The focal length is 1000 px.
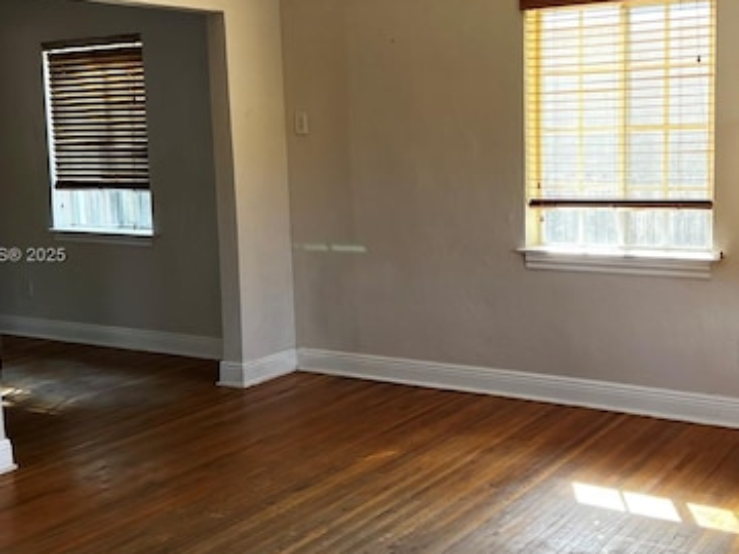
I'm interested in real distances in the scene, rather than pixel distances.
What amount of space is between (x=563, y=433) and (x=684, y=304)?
833mm

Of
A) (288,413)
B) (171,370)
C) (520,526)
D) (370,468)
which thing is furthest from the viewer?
(171,370)

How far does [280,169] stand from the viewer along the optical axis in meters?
5.82

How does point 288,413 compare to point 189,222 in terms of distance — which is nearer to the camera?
point 288,413

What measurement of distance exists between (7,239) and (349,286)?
309 cm

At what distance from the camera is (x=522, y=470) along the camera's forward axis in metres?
4.12

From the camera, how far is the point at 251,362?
5.75 m

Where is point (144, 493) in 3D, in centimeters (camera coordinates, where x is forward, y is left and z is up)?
(410, 89, -86)

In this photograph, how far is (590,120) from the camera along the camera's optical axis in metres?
4.77

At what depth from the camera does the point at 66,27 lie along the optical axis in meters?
6.79

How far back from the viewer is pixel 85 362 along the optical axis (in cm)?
657

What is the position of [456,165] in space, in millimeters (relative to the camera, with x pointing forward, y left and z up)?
(5207, -459, 587)

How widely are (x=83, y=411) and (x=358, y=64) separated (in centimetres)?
235

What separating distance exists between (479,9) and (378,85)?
725 mm

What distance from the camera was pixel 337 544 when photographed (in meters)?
3.48

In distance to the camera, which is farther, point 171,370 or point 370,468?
point 171,370

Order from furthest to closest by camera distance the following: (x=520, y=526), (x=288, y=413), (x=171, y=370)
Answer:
(x=171, y=370)
(x=288, y=413)
(x=520, y=526)

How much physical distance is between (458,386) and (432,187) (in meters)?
1.09

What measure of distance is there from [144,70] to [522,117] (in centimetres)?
272

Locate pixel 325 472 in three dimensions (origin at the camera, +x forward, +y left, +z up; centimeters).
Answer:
(422, 18, -82)

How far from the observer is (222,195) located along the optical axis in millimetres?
5616

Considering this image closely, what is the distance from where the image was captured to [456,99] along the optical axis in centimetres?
515

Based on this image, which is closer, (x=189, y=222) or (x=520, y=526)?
(x=520, y=526)
